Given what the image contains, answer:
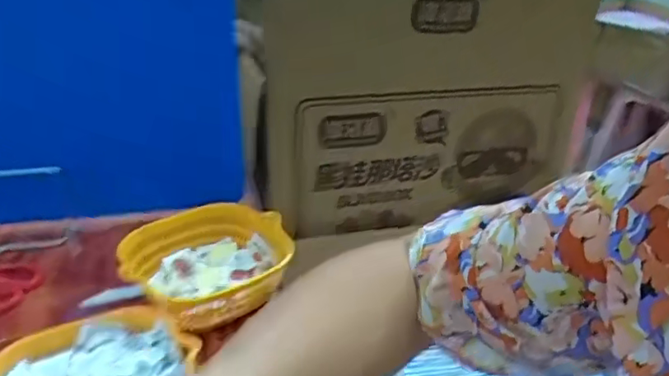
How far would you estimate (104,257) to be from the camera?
2.131ft

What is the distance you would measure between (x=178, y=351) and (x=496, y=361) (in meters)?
0.243

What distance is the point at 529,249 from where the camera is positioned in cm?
26.8

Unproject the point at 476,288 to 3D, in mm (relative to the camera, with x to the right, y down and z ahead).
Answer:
(73, 52, 284)

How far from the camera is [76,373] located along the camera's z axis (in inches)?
16.79

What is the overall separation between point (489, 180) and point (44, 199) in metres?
0.689

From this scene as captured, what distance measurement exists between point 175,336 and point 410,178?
53.3 cm

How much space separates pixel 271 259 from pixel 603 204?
1.250 ft

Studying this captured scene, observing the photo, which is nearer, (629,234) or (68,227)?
(629,234)

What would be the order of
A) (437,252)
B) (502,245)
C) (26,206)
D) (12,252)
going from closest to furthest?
1. (502,245)
2. (437,252)
3. (12,252)
4. (26,206)

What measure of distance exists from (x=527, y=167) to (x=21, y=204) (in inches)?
31.01

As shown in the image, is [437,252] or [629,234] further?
[437,252]

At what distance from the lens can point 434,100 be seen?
2.741 feet

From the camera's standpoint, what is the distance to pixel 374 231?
0.895 m

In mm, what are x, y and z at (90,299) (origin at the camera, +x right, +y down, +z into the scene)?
(-249, 114, 563)

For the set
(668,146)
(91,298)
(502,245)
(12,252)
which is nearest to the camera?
(668,146)

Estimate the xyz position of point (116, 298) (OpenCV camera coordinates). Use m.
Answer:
(-0.223, 0.113, 0.566)

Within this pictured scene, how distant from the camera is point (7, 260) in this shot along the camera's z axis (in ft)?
2.003

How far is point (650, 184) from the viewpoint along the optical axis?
218 mm

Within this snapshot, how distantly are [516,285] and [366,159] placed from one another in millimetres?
581

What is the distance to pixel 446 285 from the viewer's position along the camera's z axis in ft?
0.969

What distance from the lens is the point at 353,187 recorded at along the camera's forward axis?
853 mm

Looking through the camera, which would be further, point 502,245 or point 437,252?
point 437,252
